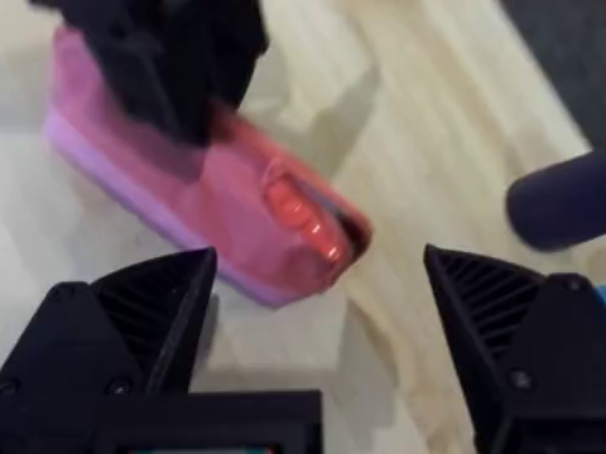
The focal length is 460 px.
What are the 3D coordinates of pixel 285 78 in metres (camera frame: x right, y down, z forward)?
(-0.014, -0.126, 0.389)

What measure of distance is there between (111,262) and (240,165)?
11.6cm

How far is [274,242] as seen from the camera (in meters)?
0.28

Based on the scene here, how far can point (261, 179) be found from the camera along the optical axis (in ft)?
0.90

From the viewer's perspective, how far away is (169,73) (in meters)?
0.21

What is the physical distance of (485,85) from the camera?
0.45 meters

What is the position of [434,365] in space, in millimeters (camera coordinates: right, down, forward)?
(103, 108, 358)

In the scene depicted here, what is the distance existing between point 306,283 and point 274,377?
79 millimetres

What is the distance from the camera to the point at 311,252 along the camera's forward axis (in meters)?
0.28

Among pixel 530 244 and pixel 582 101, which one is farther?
pixel 582 101

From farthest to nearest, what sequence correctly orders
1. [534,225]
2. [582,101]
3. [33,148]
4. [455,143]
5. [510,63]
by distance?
[582,101] > [510,63] > [455,143] > [534,225] > [33,148]

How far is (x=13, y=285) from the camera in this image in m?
0.30

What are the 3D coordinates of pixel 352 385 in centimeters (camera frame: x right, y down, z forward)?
(3.6, 11.5, 33.7)

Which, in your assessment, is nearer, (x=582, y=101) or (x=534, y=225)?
(x=534, y=225)

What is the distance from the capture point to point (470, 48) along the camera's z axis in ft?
1.50

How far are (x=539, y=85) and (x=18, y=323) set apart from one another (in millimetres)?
502

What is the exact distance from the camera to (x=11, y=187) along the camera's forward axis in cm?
31.0

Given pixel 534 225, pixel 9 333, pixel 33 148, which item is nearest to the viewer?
pixel 9 333

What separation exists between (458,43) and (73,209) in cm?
38.1

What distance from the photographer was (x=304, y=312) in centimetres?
34.1

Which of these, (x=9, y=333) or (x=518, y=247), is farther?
(x=518, y=247)

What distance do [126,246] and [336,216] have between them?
14.9cm

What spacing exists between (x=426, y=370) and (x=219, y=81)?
25.8 centimetres
